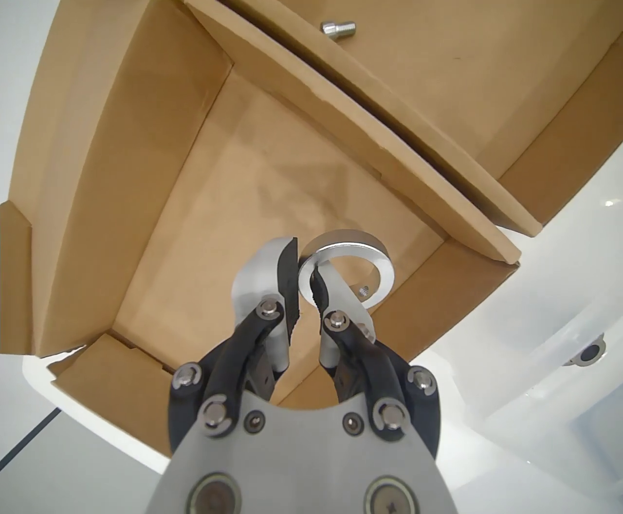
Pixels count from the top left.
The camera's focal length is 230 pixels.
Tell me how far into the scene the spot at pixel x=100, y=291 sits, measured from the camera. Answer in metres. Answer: ~0.204 m
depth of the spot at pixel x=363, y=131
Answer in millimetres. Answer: ~106 mm
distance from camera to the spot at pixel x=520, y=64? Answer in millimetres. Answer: ~135 mm
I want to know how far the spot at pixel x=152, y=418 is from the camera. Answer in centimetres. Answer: ~22.0 cm
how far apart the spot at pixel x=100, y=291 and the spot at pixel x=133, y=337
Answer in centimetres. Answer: ~7.4 cm
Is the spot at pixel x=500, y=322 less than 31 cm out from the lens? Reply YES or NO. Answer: YES
